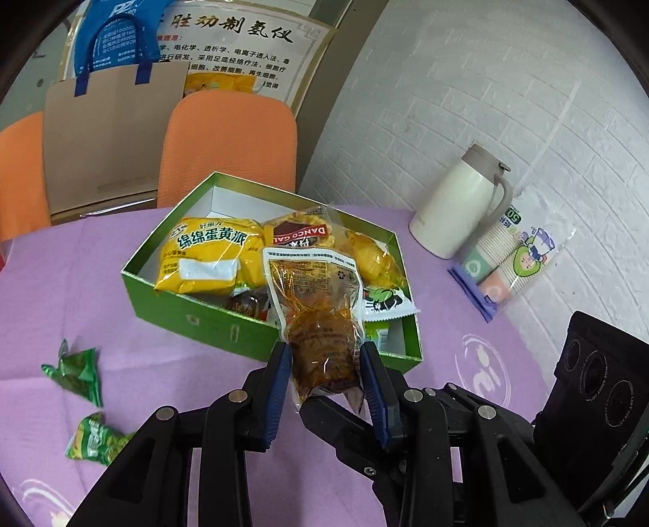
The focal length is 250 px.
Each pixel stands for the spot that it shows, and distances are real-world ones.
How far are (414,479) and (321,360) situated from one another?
0.242 feet

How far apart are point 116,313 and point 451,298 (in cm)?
50.0

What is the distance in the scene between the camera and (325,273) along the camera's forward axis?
0.488 ft

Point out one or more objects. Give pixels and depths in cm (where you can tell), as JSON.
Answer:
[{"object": "white thermos jug", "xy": [455, 206], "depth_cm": 42.8}, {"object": "paper bag", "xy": [101, 130]}, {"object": "green snack box", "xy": [210, 319], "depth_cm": 17.6}]

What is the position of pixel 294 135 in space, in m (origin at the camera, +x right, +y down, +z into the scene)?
(-0.084, -0.397, 0.573)

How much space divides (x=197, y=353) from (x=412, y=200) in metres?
0.632

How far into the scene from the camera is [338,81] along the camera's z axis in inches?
28.47

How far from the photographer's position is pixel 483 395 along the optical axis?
290 mm

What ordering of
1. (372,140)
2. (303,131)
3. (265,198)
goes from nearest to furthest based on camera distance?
(265,198), (372,140), (303,131)

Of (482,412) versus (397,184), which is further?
(397,184)

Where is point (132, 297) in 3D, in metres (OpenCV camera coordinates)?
(-0.170, 0.010, 0.170)

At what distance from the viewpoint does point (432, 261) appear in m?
0.482

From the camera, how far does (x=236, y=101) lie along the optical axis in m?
0.441

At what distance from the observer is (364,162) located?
749 mm

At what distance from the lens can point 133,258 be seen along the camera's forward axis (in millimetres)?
161

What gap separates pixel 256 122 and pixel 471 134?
52.0 cm

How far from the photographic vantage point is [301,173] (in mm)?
1044
